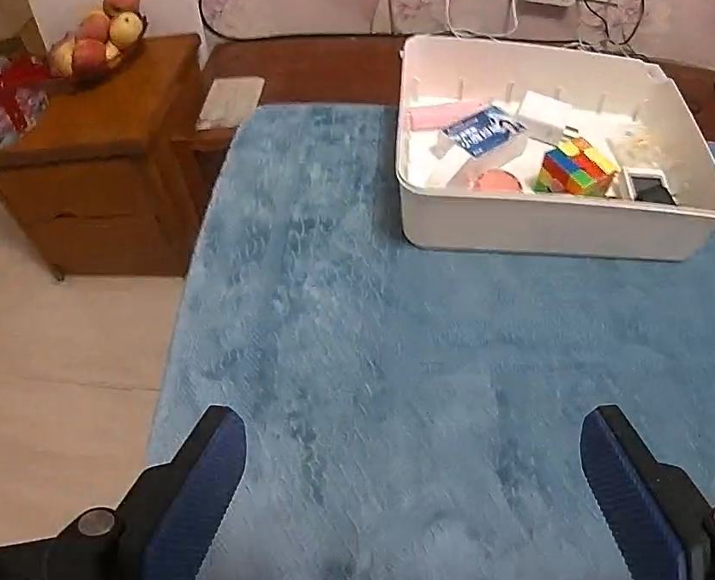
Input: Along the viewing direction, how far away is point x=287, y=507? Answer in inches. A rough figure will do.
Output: 14 in
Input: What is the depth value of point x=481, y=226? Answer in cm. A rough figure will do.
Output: 43 cm
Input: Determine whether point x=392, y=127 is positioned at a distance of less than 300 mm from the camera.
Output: no
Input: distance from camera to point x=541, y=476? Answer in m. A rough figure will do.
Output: 0.35 m
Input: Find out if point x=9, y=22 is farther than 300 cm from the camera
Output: no
